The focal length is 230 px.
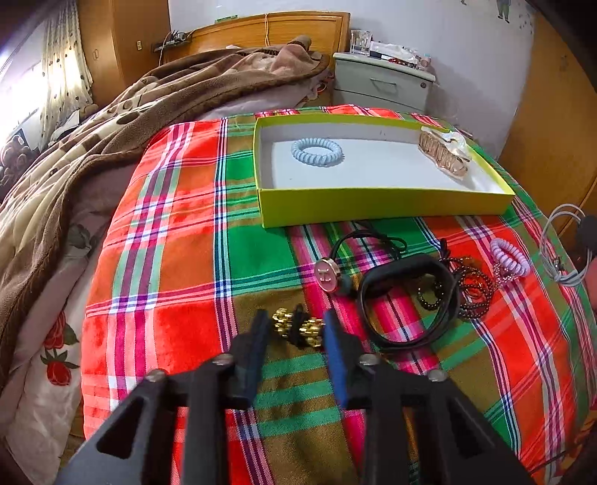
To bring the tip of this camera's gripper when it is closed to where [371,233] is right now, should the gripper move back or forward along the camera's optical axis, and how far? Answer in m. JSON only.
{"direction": "forward", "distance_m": 0.022}

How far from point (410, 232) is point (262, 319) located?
0.130 metres

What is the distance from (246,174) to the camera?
20.8cm

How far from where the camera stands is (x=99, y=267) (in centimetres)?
14.2

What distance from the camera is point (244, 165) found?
21.9 cm

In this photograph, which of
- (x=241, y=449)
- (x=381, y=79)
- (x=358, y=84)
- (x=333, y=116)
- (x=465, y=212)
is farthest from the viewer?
(x=358, y=84)

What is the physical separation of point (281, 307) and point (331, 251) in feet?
0.162

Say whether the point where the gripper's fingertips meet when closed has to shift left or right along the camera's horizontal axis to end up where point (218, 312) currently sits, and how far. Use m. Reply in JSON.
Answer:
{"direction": "left", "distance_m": 0.045}

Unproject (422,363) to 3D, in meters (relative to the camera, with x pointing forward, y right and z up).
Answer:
(0.108, 0.074, -0.062)

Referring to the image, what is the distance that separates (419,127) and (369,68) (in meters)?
0.655

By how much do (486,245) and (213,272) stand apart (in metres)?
0.234

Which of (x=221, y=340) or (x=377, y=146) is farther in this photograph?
(x=377, y=146)

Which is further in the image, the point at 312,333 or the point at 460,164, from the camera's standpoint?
the point at 460,164

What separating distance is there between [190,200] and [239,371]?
6.36 inches

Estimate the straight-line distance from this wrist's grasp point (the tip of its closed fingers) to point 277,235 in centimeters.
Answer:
6.0

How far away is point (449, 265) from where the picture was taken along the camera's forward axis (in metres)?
0.147

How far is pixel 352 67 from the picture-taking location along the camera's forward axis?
24.99 inches

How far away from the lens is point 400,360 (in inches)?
4.33

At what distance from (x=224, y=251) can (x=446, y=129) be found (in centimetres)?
33.9

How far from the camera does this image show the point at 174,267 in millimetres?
143

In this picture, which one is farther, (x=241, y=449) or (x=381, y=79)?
(x=381, y=79)

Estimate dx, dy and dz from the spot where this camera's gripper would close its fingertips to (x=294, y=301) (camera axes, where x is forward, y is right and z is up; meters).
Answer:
(0.001, 0.000, 0.009)

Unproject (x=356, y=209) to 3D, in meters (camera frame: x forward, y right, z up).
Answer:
(0.157, 0.043, 0.033)

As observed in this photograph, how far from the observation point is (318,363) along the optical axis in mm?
111

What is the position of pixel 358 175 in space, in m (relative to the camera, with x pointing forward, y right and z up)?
(0.204, 0.061, 0.078)

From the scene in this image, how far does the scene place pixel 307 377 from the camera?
0.350ft

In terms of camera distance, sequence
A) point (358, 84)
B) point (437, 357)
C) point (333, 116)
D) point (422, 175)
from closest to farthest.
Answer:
point (437, 357)
point (422, 175)
point (333, 116)
point (358, 84)
